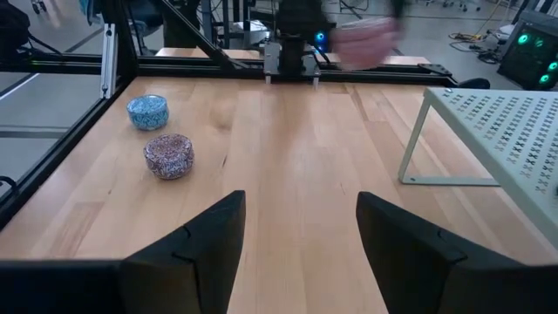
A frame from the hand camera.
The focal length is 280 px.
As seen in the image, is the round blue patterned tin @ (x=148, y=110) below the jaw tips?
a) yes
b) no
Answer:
b)
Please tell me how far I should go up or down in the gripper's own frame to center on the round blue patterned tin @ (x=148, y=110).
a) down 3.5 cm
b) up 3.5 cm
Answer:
a)
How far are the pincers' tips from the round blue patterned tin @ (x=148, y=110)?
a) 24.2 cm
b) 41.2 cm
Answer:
b)
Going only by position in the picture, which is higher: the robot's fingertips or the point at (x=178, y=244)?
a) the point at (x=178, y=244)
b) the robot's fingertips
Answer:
b)
